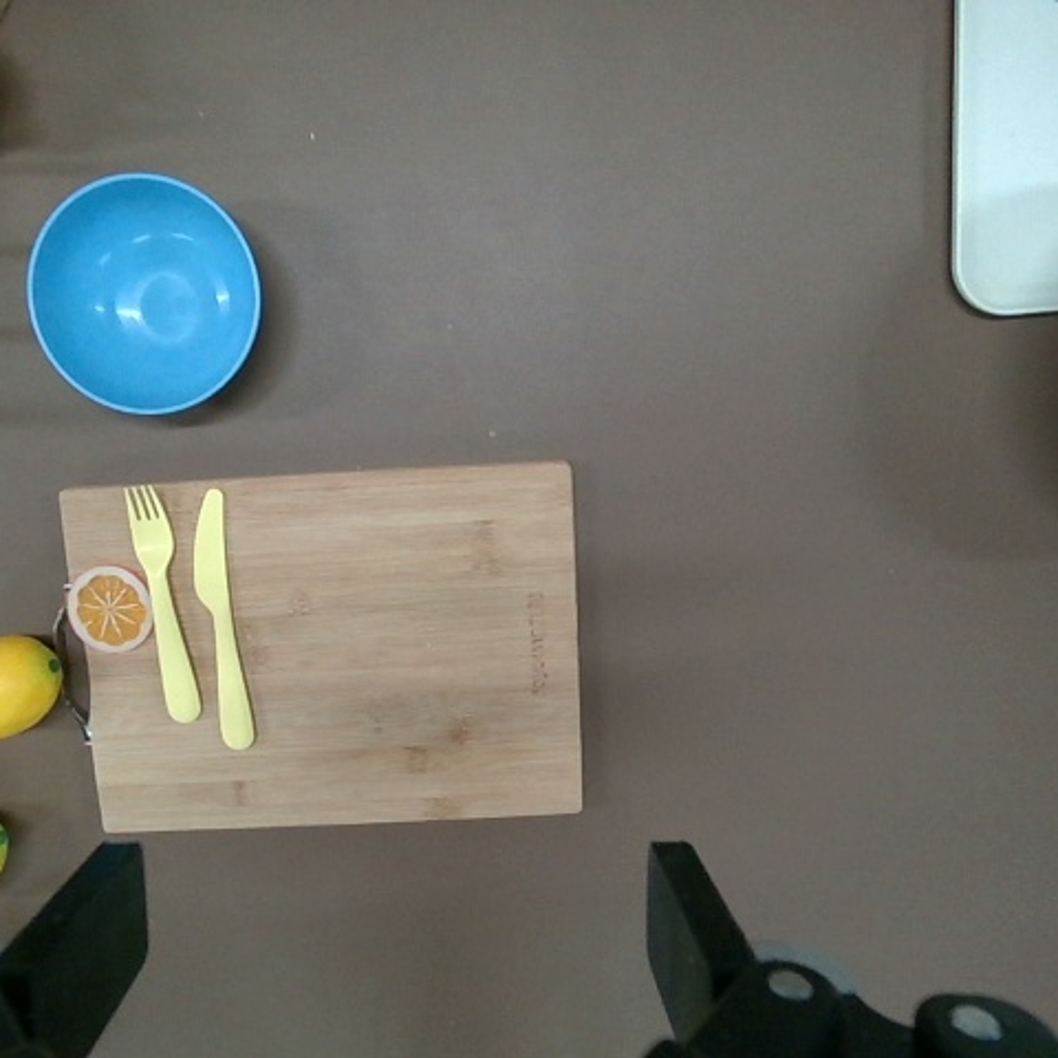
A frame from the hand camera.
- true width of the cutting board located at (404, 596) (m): 0.32
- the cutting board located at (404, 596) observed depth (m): 0.56
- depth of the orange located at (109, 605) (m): 0.56
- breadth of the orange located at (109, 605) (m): 0.05
